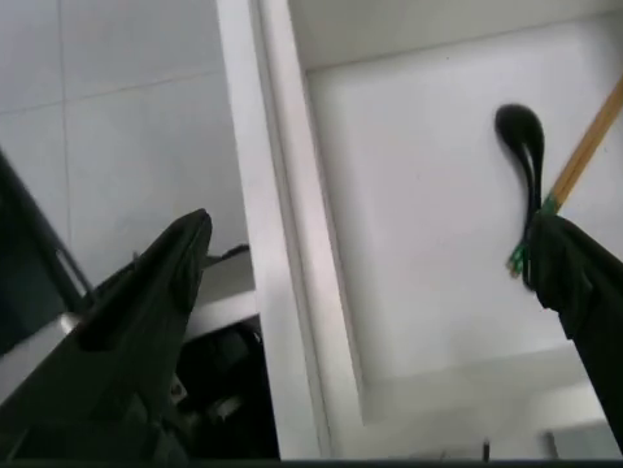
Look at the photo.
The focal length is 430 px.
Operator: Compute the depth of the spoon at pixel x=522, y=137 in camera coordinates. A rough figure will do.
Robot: 34 cm
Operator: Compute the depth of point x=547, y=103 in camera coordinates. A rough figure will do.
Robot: 35 cm
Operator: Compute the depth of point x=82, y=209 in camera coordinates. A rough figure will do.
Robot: 82 cm
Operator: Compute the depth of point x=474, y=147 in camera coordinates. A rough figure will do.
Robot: 36 cm
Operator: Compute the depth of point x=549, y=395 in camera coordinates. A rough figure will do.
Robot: 20 cm
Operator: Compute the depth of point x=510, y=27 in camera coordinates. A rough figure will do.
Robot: 36 cm
